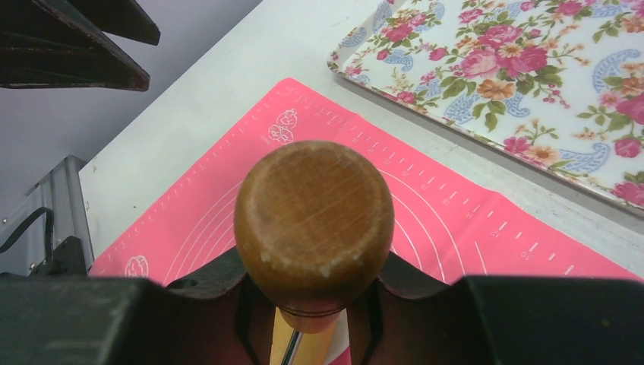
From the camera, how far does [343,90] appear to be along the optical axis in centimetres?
32.5

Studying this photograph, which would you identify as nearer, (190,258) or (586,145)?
(586,145)

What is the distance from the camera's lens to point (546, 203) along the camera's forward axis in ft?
0.640

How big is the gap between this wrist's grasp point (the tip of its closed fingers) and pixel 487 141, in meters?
0.138

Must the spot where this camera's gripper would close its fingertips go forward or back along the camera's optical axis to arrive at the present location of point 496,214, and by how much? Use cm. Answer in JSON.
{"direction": "forward", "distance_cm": 5.4}

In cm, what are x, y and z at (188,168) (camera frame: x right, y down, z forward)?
(-14.7, -1.5, 36.8)

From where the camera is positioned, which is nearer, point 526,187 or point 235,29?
point 526,187

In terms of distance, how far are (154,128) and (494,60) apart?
1.362ft

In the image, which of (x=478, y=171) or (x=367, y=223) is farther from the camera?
(x=478, y=171)

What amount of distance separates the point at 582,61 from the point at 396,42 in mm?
153

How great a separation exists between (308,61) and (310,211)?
0.343 metres

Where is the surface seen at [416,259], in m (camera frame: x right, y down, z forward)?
(0.062, 0.050, 0.211)

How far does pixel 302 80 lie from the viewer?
1.184ft

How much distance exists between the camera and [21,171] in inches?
19.31

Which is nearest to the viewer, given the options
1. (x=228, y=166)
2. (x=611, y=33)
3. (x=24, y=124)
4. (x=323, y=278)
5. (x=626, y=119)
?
(x=323, y=278)

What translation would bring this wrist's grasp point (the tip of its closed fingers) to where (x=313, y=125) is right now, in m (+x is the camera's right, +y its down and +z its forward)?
(-0.003, -0.073, 0.168)

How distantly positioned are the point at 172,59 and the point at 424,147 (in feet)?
1.466

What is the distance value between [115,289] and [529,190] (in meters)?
0.228

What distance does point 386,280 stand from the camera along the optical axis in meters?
0.075

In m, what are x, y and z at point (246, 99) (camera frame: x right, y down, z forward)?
(-0.087, -0.098, 0.390)

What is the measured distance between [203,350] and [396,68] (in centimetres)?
30.0

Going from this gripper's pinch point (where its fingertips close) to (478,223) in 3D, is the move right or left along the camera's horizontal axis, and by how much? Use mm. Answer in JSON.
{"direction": "right", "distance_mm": 103}

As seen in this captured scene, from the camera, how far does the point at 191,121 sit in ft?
1.371

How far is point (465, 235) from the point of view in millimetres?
205

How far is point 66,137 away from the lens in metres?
0.497

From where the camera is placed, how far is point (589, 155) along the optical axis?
0.642 feet

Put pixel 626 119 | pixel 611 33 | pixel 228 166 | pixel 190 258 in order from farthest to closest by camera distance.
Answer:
pixel 228 166 > pixel 190 258 > pixel 611 33 > pixel 626 119
